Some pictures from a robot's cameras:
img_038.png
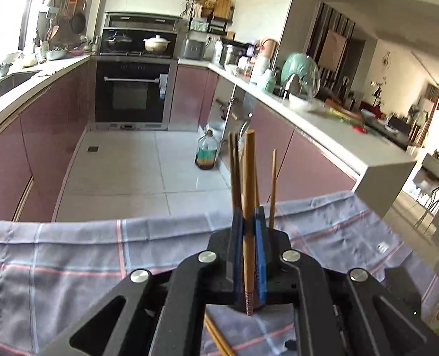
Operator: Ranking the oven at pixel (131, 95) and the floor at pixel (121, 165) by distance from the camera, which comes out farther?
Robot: The oven.
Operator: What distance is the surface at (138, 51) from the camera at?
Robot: Roughly 6.2ft.
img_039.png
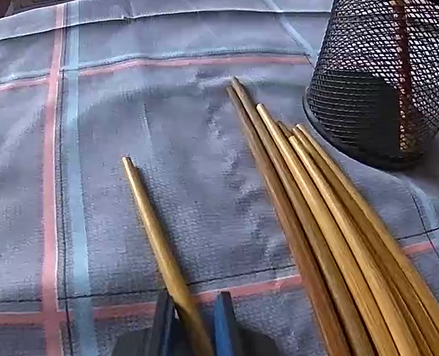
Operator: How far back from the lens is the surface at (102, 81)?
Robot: Roughly 0.7ft.
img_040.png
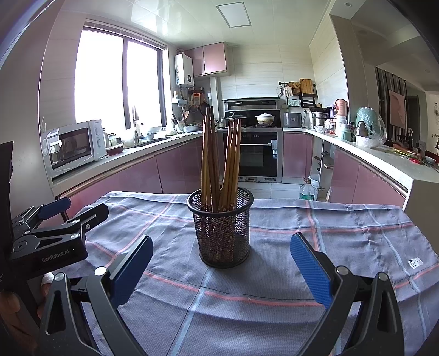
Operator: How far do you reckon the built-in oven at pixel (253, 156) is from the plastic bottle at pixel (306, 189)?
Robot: Roughly 3.2ft.
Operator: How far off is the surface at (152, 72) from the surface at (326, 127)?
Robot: Roughly 7.6ft.
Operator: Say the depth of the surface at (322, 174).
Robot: Roughly 4.8ft.
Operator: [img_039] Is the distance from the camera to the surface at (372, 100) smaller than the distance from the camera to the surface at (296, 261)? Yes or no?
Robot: No.
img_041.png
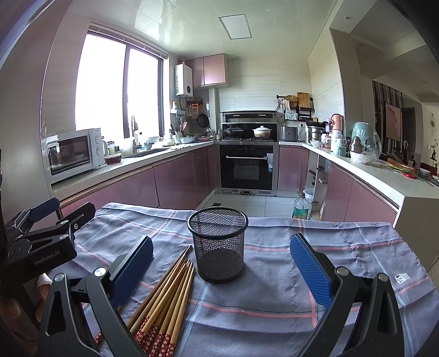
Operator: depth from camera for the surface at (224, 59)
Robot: Roughly 6.9ft.
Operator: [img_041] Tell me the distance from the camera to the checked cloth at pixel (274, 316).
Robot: Roughly 0.6ft.
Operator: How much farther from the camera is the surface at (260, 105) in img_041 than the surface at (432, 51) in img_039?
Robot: 7.7ft.
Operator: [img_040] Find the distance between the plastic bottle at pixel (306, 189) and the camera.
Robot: Roughly 5.1ft.
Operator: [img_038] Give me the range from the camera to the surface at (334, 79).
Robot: Roughly 10.6ft.
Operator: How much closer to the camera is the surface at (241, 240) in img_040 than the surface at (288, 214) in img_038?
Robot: 0.8ft.
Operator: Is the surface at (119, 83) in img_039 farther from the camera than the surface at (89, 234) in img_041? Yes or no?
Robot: No.
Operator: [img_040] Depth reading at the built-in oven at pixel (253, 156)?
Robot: Roughly 7.6ft.
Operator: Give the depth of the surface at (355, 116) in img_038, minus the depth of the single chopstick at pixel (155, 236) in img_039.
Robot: 3.6ft.
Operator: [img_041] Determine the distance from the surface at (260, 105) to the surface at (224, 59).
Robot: Roughly 3.3ft.
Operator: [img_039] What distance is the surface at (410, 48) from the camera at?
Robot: Roughly 0.5ft.
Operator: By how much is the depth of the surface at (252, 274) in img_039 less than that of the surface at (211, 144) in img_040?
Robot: 0.3ft.
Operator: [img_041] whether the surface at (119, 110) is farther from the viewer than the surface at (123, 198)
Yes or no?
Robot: Yes.
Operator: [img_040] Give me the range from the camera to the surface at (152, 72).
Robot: Roughly 5.8ft.
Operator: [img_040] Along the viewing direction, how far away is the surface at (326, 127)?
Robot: Roughly 4.9ft.
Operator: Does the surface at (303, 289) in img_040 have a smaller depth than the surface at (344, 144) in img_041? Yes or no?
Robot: Yes.
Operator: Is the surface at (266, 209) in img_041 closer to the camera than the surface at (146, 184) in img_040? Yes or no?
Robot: No.
